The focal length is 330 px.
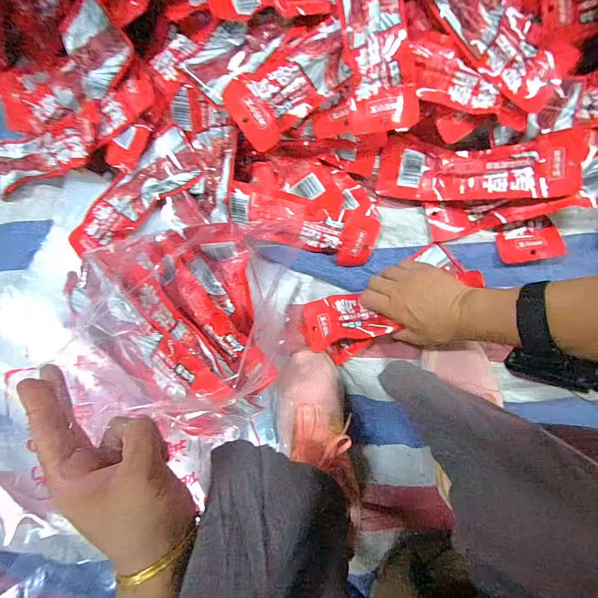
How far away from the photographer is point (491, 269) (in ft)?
1.559

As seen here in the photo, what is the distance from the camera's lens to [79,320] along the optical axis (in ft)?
1.342

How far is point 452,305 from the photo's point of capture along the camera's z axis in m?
0.362

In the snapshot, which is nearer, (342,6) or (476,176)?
(342,6)

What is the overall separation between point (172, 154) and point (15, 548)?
0.621m

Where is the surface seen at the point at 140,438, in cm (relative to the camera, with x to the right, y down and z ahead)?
(-10.7, 9.4, 22.2)

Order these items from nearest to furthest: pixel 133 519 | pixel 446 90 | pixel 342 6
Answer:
pixel 133 519
pixel 342 6
pixel 446 90

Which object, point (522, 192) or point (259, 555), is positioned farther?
point (522, 192)

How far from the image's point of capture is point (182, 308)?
41.4cm

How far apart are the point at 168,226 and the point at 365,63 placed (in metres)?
0.312

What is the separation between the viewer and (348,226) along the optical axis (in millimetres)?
453

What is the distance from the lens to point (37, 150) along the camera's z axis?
18.58 inches

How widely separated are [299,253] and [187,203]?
0.555 ft

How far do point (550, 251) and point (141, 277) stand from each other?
1.762ft

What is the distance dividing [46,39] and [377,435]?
2.375ft

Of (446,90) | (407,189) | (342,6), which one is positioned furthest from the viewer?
(407,189)

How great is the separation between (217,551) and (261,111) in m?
0.405

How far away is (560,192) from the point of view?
41.6cm

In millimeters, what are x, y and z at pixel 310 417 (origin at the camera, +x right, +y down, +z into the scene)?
(14, 154, 426)

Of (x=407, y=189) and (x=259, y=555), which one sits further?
(x=407, y=189)

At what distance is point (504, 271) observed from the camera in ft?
1.551

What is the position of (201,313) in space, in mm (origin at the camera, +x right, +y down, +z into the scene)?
(-122, 18, 413)

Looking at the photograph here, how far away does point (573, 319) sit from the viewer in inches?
10.60
